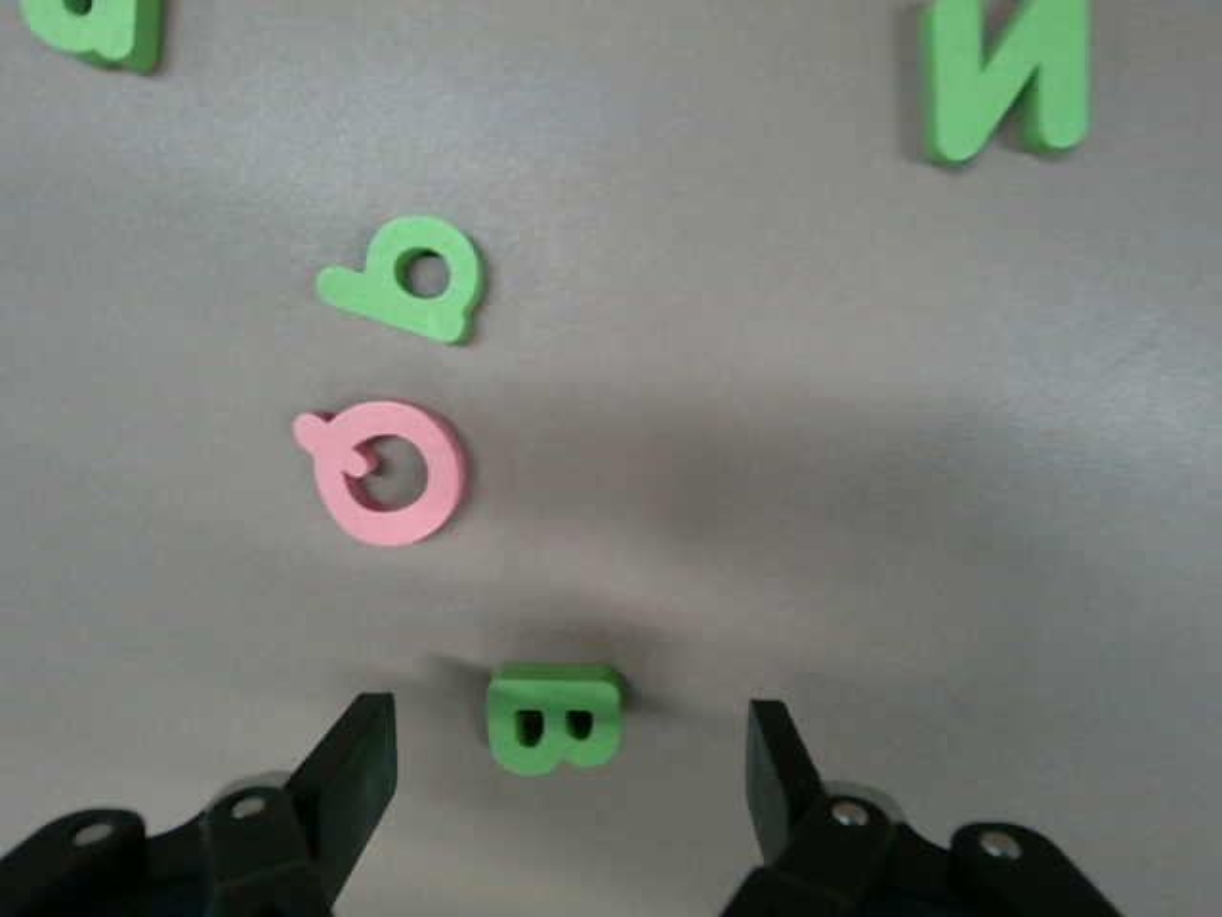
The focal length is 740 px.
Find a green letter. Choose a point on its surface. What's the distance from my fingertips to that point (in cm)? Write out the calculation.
Where the fingertips would meet: pixel (570, 746), depth ~ 16.4 cm
Green letter: pixel (1037, 62), depth ~ 14.5 cm
Ahead = object depth - fingertip depth = 14.5 - 16.4 = -1.9 cm
Right of the fingertips ~ 9.4 cm
Down from the fingertips ~ -14.2 cm
Total distance = sqrt(ahead**2 + right**2 + down**2) = sqrt((-1.9)**2 + 9.4**2 + (-14.2)**2) = 17.1 cm
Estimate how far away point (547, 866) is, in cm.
18.7
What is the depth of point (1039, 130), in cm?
14.8
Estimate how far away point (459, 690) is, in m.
0.179
